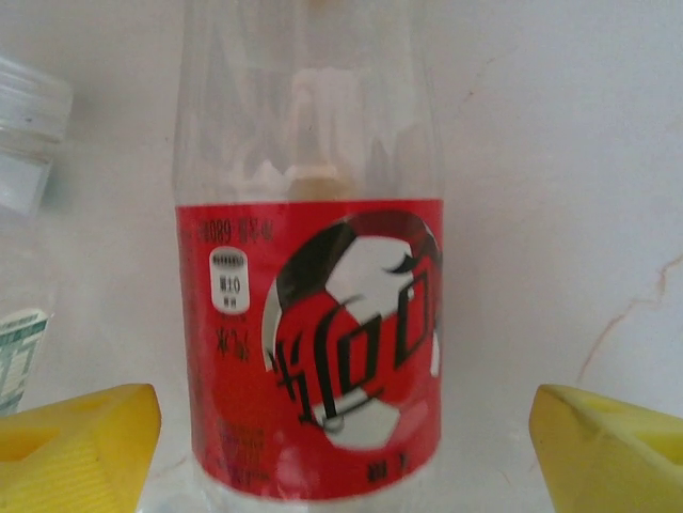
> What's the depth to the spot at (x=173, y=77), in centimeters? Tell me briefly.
Depth: 14.9 cm.
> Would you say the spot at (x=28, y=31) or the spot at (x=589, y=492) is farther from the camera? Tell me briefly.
The spot at (x=28, y=31).
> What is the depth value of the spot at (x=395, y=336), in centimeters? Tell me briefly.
Maybe 9.1 cm.
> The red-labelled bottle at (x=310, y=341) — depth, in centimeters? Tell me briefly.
Maybe 8.6 cm.
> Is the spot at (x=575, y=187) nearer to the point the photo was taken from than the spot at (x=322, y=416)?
Nope.
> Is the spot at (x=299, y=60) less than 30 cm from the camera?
Yep.
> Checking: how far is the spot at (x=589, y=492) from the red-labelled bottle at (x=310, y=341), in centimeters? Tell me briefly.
Around 5.7 cm.
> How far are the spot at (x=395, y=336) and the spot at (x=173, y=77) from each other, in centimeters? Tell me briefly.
About 12.3 cm apart.
